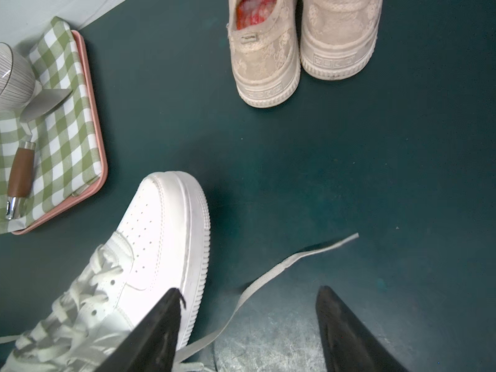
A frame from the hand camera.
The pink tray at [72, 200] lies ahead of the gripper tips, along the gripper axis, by 21.3 cm.
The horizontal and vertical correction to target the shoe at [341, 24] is 9.1 cm to the right and 12.5 cm up.
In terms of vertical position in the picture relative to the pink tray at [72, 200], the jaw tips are further down.
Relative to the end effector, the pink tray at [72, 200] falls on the left.
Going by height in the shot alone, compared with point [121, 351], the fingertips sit higher.
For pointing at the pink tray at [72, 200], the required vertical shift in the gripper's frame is down.
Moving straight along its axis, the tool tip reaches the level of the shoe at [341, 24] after 17.3 cm.
